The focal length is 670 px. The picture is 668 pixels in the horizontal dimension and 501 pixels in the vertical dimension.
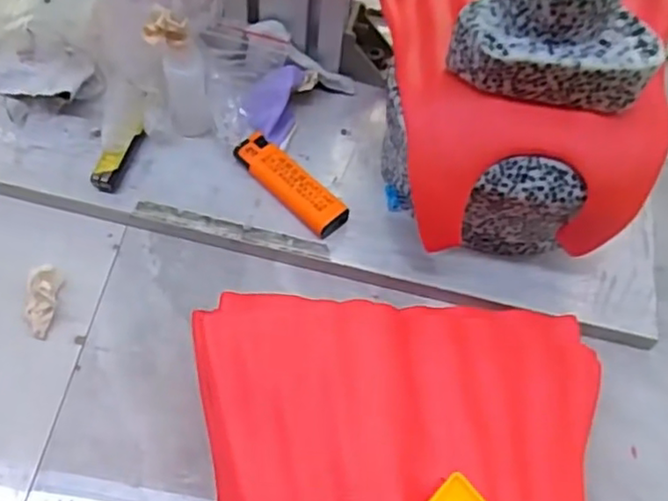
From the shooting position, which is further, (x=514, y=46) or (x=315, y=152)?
(x=315, y=152)

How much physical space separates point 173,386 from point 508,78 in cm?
22.7

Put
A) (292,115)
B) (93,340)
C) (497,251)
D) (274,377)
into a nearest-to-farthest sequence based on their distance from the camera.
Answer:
(274,377) → (93,340) → (497,251) → (292,115)

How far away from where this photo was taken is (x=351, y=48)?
44.0cm

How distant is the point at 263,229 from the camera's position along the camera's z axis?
38.8 cm

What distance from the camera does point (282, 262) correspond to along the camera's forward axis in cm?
39.1

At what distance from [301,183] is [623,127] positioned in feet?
0.567

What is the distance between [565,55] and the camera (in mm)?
315

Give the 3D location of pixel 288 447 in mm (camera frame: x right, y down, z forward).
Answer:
(-18, 79, 268)

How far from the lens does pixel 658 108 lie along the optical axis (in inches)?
13.91

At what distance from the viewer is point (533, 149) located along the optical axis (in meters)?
0.335

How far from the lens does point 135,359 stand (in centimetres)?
35.1

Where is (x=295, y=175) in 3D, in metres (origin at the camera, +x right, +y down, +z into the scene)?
(-0.023, -0.045, 0.396)

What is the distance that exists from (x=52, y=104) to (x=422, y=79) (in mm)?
236

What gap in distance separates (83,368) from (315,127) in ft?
0.682

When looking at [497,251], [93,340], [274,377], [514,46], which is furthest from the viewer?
[497,251]

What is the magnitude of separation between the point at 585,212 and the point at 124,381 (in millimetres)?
255

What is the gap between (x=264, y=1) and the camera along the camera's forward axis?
1.386 ft

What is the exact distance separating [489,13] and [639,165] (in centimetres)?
10.9

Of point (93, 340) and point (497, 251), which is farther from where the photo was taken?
point (497, 251)

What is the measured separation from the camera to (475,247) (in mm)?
391

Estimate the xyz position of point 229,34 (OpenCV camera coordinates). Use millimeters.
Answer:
(-69, -142, 436)

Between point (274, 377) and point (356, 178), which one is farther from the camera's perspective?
point (356, 178)
